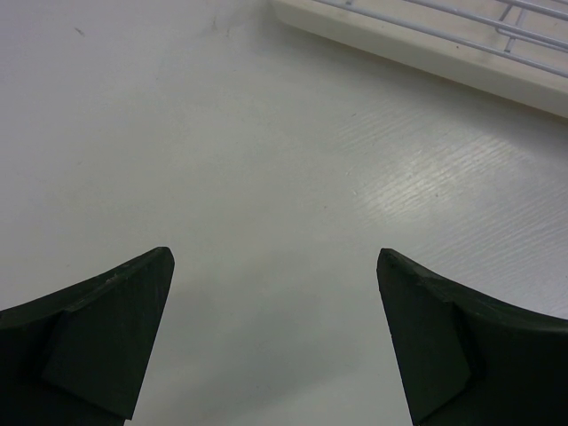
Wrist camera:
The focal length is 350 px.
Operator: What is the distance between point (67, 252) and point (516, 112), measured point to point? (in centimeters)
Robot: 39.3 centimetres
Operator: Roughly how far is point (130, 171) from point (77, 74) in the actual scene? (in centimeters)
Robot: 11.1 centimetres
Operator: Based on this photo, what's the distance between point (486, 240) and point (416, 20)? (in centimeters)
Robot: 17.1 centimetres
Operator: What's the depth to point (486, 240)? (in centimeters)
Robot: 25.9 centimetres
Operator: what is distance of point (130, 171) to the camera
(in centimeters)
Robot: 30.7 centimetres
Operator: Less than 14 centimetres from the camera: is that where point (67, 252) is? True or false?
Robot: False
